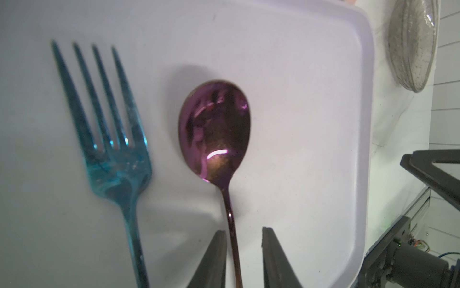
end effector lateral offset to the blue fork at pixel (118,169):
Left 51mm.
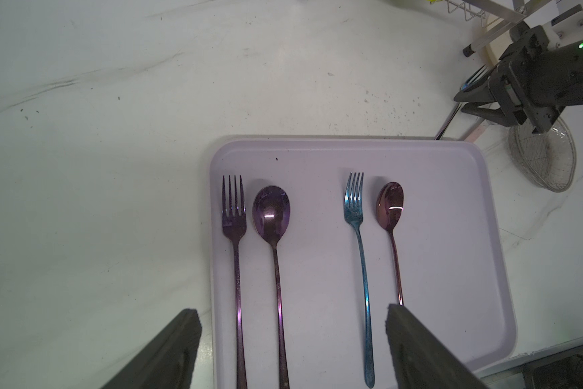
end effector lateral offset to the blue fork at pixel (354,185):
Right 95mm.
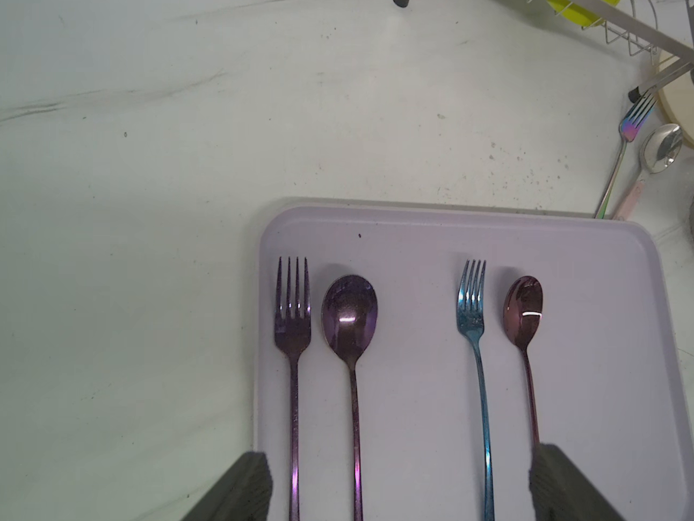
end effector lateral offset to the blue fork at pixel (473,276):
Right 82mm.
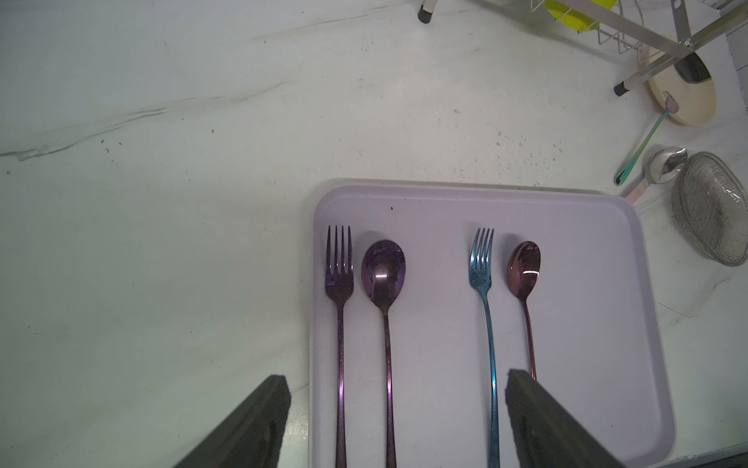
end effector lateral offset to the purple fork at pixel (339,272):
Left 34mm.
